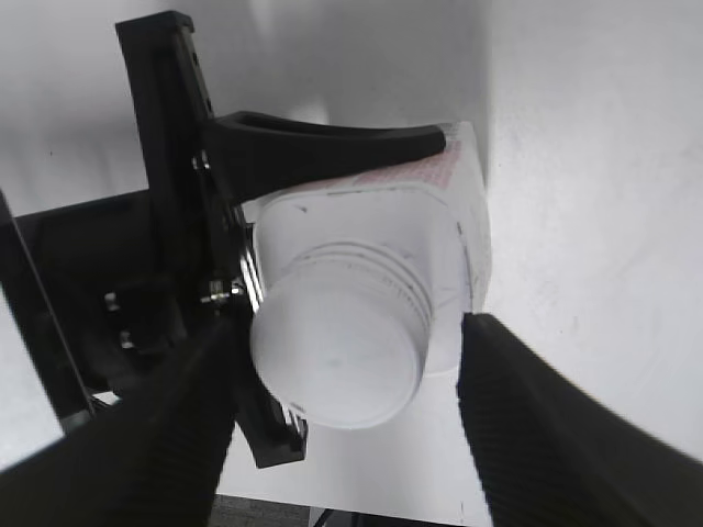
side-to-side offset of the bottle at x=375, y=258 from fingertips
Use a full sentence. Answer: For the fingers to line up with the bottle at x=375, y=258, the hand should shift 0.3 inches to the right.
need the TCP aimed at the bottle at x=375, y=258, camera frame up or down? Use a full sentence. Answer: In my own camera frame, to point at the bottle at x=375, y=258 I have to go up.
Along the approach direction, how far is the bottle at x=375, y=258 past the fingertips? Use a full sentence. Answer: The approach depth from the fingertips to the bottle at x=375, y=258 is about 0.7 inches.
